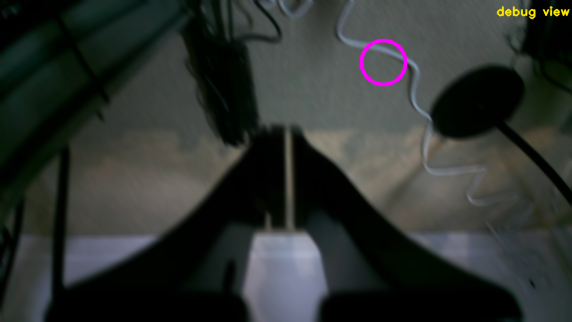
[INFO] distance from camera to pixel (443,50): 435 mm
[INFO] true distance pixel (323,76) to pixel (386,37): 123 mm
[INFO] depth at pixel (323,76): 460 mm
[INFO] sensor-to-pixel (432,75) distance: 467 mm
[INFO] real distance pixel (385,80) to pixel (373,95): 34 mm
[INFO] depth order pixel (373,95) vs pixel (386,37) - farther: pixel (373,95)
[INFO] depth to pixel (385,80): 471 mm
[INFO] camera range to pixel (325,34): 413 mm
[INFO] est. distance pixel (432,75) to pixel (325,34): 227 mm
